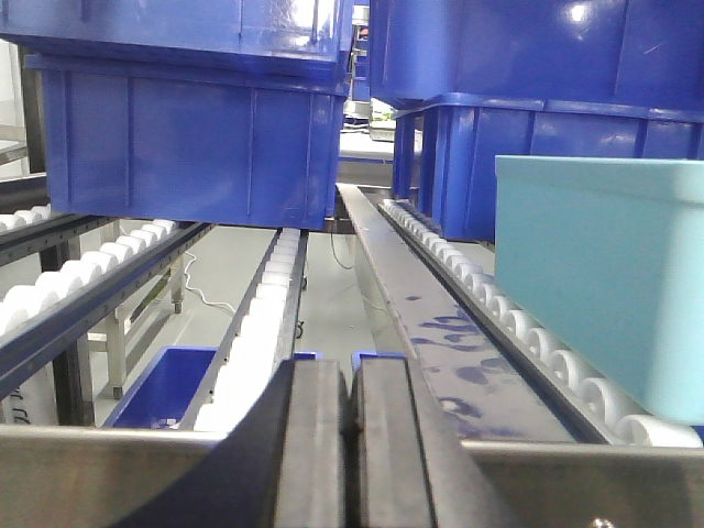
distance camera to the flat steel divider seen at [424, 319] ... 351 millimetres
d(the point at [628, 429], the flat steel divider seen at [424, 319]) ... 143 millimetres
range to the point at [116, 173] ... 615 millimetres
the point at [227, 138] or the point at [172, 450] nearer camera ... The point at [172, 450]
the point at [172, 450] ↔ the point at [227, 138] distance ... 503 millimetres
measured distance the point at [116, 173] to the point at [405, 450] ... 604 millimetres
